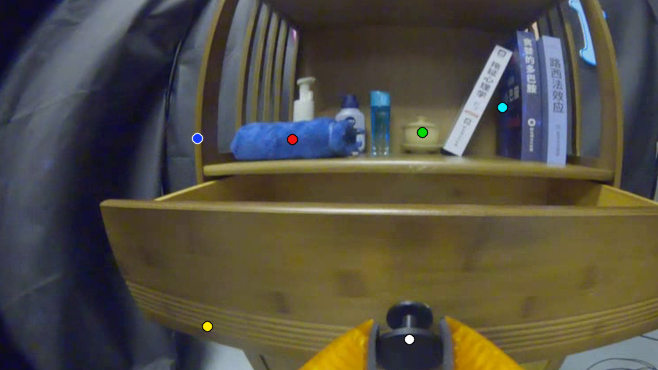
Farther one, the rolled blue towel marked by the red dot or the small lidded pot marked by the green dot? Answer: The small lidded pot.
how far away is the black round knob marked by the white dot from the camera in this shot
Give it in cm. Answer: Roughly 11.2 cm.
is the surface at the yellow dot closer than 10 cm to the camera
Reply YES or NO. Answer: NO.
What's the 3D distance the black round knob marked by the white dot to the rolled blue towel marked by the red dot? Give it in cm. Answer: Roughly 32.2 cm.
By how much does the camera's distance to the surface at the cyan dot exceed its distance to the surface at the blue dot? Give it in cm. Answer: Roughly 13.2 cm.
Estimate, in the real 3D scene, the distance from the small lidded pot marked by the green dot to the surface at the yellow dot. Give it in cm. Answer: Roughly 49.0 cm.
